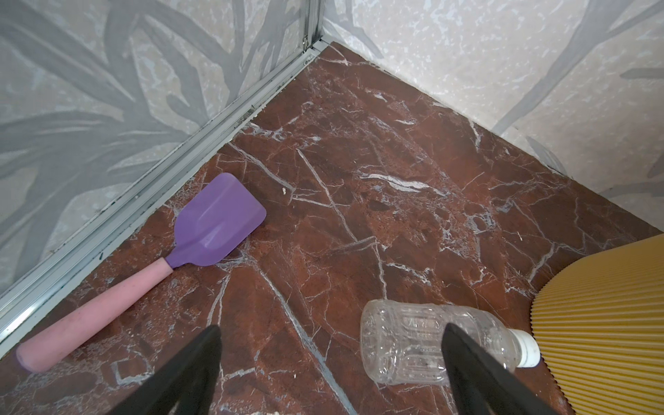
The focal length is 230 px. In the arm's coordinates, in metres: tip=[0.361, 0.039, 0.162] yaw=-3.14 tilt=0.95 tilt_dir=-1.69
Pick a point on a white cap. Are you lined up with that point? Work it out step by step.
White cap: pixel (531, 356)
Spot straight below the gripper: (300, 338)
Gap right in the picture ≈ 0.211 m
Gap up in the picture ≈ -0.015 m
Picture right, in the arm's axes = (cos(yaw), sin(yaw)) = (cos(-3.14), sin(-3.14)) = (-1.000, -0.002)
Picture up, in the arm's axes = (-sin(yaw), cos(yaw)) = (0.002, -1.000)
Move = gap right × picture right + gap up × picture up = 0.211 × (-1.000, -0.002) + (-0.015) × (0.002, -1.000) = (-0.211, 0.015) m
Goal = tip + move = (0.361, 0.039) + (-0.211, 0.015) = (0.150, 0.054) m
Distance to move = √((-0.211)² + 0.015²) = 0.212 m
Lined up (within 0.02 m)? 0.212 ≥ 0.02, so no
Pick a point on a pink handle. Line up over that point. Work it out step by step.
Pink handle: pixel (67, 333)
Spot straight below the gripper: (300, 338)
Gap right in the picture ≈ -0.181 m
Gap up in the picture ≈ 0.004 m
Picture right, in the arm's axes = (cos(yaw), sin(yaw)) = (cos(-3.14), sin(-3.14)) = (-1.000, -0.002)
Picture up, in the arm's axes = (-sin(yaw), cos(yaw)) = (0.002, -1.000)
Move = gap right × picture right + gap up × picture up = -0.181 × (-1.000, -0.002) + 0.004 × (0.002, -1.000) = (0.181, -0.004) m
Goal = tip + move = (0.361, 0.039) + (0.181, -0.004) = (0.542, 0.035) m
Distance to move = √(0.181² + (-0.004)²) = 0.181 m
Already lined up (within 0.02 m)? 0.181 ≥ 0.02, so no
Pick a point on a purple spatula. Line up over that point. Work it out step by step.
Purple spatula: pixel (218, 219)
Spot straight below the gripper: (300, 338)
Gap right in the picture ≈ -0.093 m
Gap up in the picture ≈ 0.103 m
Picture right, in the arm's axes = (cos(yaw), sin(yaw)) = (cos(-3.14), sin(-3.14)) = (-1.000, -0.002)
Picture up, in the arm's axes = (-sin(yaw), cos(yaw)) = (0.002, -1.000)
Move = gap right × picture right + gap up × picture up = -0.093 × (-1.000, -0.002) + 0.103 × (0.002, -1.000) = (0.093, -0.103) m
Goal = tip + move = (0.361, 0.039) + (0.093, -0.103) = (0.454, -0.064) m
Distance to move = √(0.093² + (-0.103)²) = 0.139 m
Already lined up (within 0.02 m)? 0.139 ≥ 0.02, so no
